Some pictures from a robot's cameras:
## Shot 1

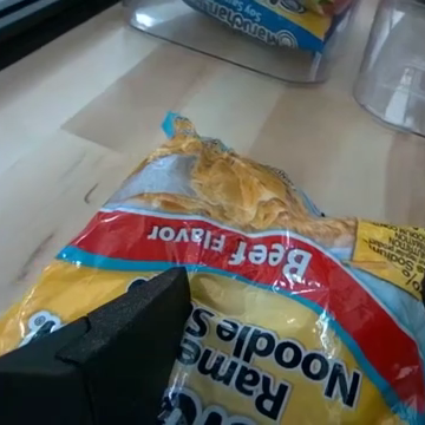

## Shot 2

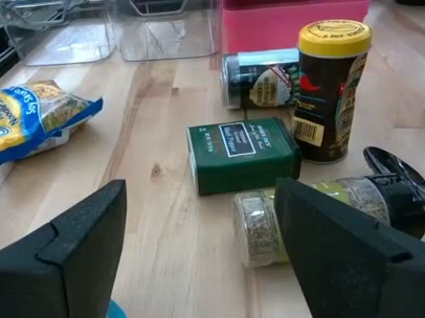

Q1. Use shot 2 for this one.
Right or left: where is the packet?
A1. Left.

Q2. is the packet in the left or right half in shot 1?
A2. Right.

